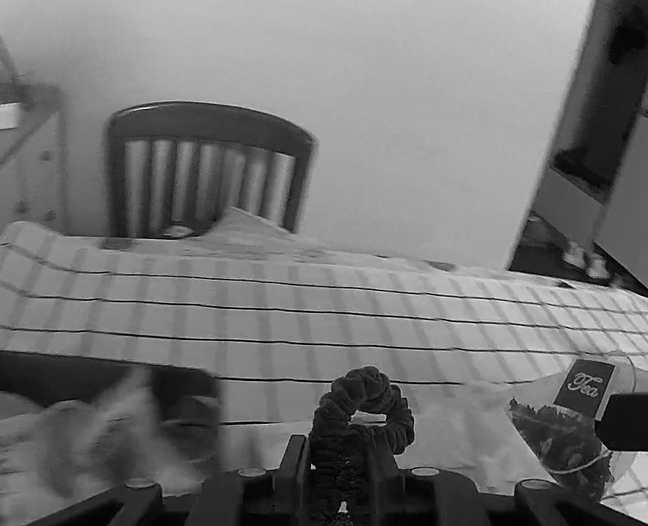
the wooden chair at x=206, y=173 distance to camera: 1.15 m
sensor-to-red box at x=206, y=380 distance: 0.30 m
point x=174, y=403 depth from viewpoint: 0.31 m
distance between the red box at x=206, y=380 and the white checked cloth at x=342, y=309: 0.22 m
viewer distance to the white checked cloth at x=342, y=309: 0.50 m
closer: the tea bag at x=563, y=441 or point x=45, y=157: the tea bag at x=563, y=441
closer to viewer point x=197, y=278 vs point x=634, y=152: point x=197, y=278
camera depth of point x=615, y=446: 0.15 m
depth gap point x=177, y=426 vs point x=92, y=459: 0.07 m
